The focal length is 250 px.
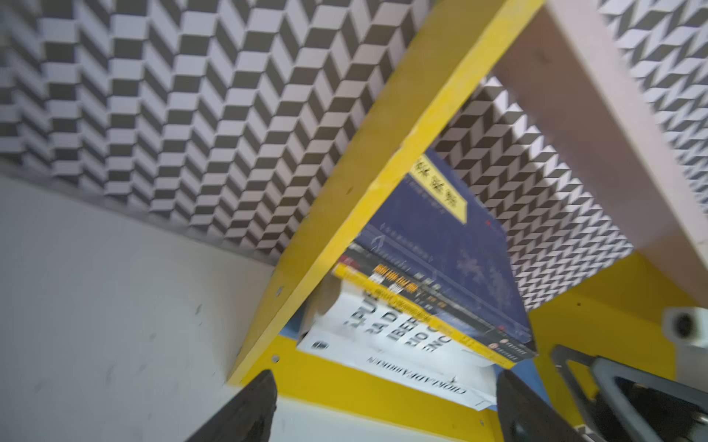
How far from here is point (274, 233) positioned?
1.467 feet

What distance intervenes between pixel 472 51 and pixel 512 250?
523mm

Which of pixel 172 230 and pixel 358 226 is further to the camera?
pixel 172 230

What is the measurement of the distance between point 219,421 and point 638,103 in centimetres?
21.7

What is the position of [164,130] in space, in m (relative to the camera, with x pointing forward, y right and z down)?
(0.316, -0.263, -0.124)

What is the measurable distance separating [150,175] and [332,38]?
31.0cm

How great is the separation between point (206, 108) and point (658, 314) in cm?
69.8

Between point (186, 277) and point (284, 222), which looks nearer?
point (186, 277)

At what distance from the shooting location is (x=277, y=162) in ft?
1.199

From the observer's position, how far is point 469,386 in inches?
10.99

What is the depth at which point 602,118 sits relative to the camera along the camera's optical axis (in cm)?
14.5

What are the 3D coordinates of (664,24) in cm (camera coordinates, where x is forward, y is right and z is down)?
(29.4, 34.9, -23.5)

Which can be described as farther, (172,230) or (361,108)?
(172,230)

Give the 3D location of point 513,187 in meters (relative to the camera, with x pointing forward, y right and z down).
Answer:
(0.448, 0.260, -0.078)

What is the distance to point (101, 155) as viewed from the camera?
1.075 feet

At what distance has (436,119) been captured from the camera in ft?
0.415

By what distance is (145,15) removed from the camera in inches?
9.63

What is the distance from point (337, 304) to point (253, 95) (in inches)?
10.38

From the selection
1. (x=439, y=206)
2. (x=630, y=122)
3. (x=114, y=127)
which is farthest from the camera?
(x=114, y=127)

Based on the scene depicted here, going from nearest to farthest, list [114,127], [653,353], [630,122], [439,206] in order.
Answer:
[630,122], [439,206], [114,127], [653,353]

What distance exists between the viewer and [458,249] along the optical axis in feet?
0.782

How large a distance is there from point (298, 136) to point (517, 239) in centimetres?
47.1

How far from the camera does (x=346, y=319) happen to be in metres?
0.212
